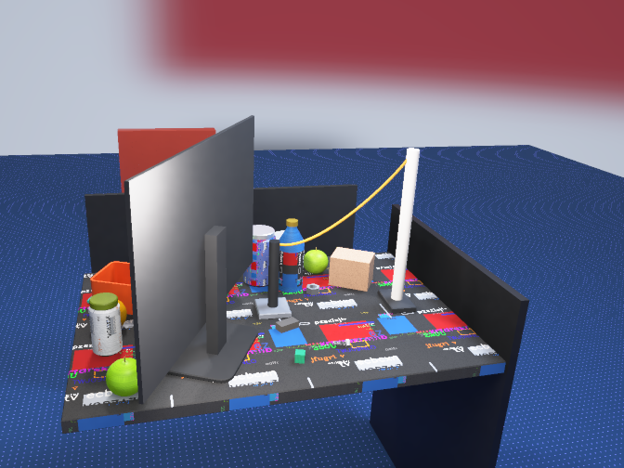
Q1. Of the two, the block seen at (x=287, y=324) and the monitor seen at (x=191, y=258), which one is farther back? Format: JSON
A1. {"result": "block"}

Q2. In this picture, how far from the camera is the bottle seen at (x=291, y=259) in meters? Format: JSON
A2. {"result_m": 1.51}

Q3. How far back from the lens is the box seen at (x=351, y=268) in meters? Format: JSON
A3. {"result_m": 1.56}

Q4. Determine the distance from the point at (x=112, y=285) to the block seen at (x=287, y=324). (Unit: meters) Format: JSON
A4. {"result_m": 0.42}

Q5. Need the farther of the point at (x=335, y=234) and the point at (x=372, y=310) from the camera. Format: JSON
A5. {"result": "point at (x=335, y=234)"}

